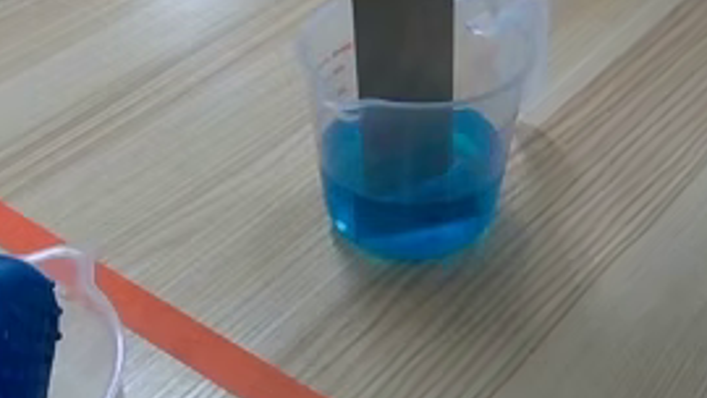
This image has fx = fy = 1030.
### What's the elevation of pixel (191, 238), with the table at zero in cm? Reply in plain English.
Its height is 0.0 centimeters.

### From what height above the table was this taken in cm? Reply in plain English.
The camera is at 29.2 centimeters.

